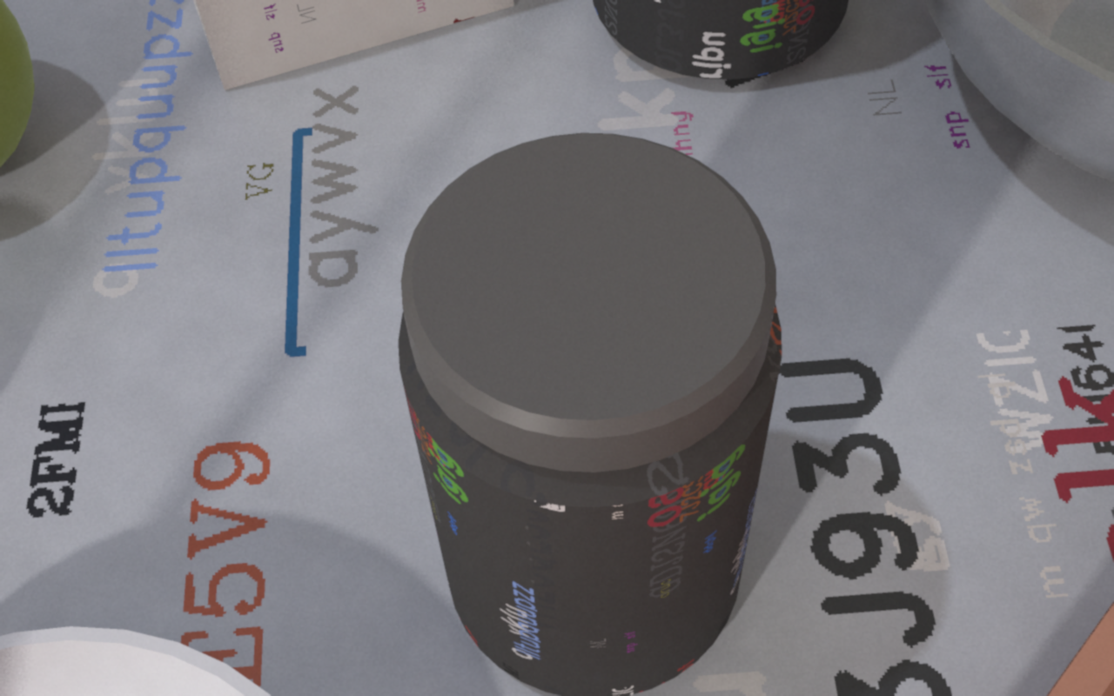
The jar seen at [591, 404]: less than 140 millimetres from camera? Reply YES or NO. NO
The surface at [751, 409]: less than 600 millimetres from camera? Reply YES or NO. YES
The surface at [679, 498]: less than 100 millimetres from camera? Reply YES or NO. NO
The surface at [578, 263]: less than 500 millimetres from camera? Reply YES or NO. YES
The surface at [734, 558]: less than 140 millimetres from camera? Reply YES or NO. NO
